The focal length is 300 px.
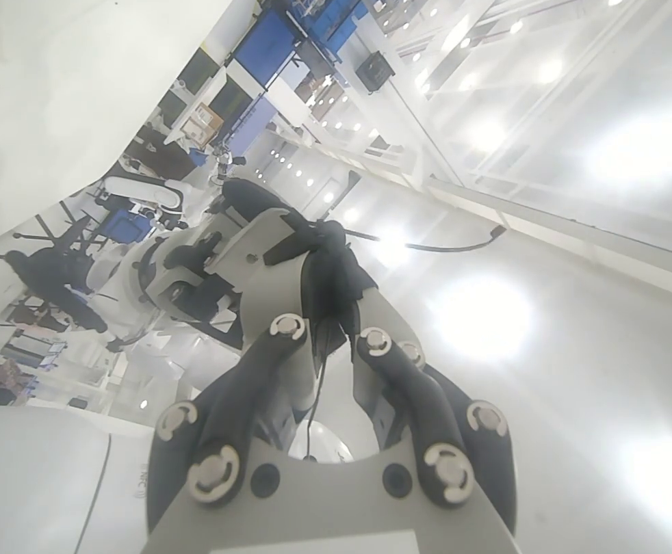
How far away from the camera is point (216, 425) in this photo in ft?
0.228

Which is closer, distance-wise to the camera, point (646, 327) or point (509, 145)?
point (646, 327)

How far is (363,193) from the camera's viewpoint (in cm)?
678.7

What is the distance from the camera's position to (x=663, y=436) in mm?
2404

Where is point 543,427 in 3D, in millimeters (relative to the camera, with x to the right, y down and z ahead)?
(2090, 1502, 3121)

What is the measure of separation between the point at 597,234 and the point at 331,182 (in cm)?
521.9

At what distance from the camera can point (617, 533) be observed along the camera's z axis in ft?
8.077

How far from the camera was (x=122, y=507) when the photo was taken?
0.321 metres

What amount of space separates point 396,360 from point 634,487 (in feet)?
12.119

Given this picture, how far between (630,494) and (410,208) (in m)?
4.808

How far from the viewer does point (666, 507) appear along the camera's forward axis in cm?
228.5

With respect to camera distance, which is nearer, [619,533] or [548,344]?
[619,533]

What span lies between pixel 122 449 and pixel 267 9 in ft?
19.724

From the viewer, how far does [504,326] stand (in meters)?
3.775

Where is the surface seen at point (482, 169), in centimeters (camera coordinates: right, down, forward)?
(243.1, -178.8, 495.4)

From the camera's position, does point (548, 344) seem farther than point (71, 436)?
Yes

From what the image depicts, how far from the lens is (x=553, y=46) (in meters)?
4.331

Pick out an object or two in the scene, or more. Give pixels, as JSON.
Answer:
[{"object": "zip tie", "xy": [451, 247]}]
